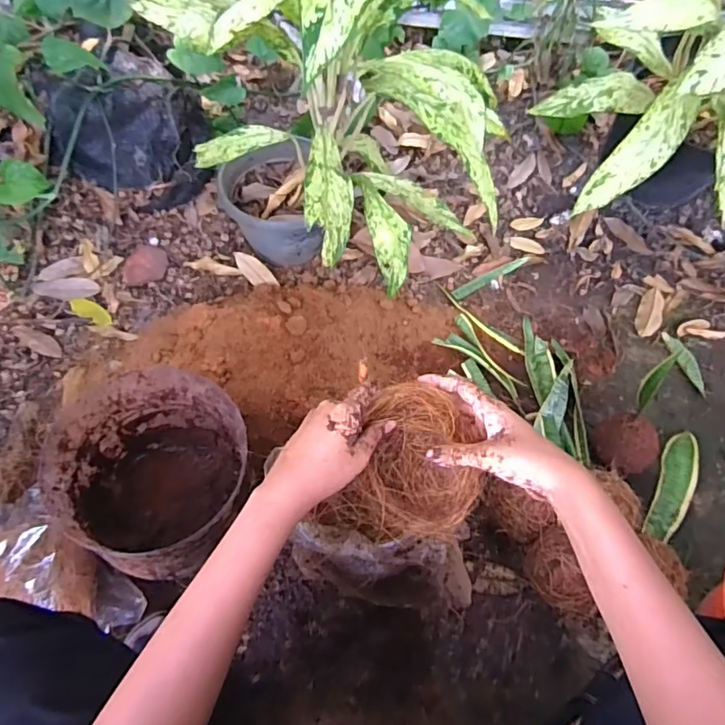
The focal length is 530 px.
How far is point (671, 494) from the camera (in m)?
0.863
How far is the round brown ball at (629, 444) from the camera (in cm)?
88.7
